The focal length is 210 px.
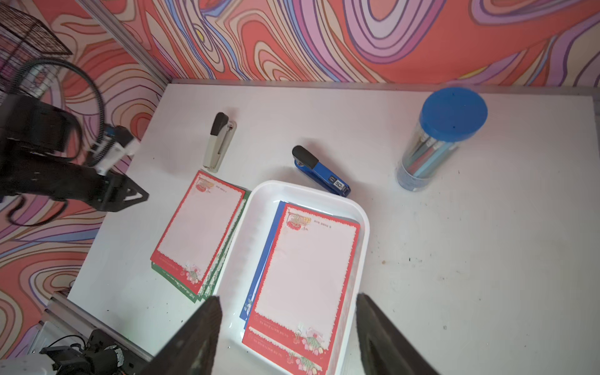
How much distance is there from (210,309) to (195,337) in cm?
1.4

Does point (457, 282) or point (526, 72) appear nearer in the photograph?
point (457, 282)

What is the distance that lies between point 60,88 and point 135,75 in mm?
211

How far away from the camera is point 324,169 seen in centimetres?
46.0

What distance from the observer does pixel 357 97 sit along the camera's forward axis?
546 mm

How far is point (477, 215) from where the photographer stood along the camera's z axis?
39.3 centimetres

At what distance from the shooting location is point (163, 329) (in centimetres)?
48.8

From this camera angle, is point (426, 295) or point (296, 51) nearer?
point (426, 295)

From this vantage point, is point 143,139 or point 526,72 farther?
point 143,139

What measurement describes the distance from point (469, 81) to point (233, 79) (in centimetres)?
66.8

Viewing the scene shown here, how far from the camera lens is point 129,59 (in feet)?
2.27

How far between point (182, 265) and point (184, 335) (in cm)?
52.8

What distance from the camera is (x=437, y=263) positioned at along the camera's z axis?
38.5cm

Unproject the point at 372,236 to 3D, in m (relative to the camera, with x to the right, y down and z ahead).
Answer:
(0.171, 0.094, 0.430)

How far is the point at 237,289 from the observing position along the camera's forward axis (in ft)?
1.51

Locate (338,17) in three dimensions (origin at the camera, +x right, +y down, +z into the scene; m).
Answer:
(0.107, -0.348, 0.460)

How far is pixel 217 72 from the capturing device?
2.317ft
